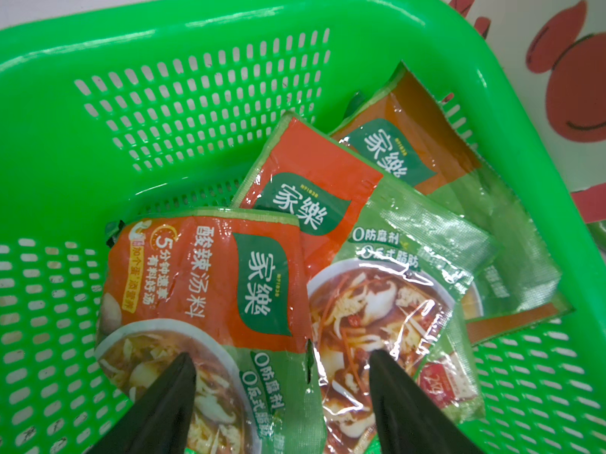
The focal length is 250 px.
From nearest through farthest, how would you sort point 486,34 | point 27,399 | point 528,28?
point 27,399 < point 528,28 < point 486,34

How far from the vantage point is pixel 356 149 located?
0.490ft

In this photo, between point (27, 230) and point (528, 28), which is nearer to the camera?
point (27, 230)

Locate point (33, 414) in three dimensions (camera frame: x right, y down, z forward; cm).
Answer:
(-11.0, 7.2, 9.6)

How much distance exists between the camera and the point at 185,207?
0.18 meters

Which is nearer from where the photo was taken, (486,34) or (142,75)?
(142,75)

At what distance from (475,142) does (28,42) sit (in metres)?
0.20

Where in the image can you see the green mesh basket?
[41,165]

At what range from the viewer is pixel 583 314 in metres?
0.12

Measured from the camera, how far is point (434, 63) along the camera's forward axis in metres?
0.14

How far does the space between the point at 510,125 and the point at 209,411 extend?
195 mm

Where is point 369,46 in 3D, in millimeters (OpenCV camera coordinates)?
(37, -97, 147)

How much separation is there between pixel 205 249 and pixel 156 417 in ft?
0.23

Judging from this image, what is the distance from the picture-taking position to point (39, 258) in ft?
0.38

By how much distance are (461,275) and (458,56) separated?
10.5 cm

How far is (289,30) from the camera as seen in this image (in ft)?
0.41

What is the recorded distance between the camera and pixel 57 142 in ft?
0.38

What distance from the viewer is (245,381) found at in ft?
0.39
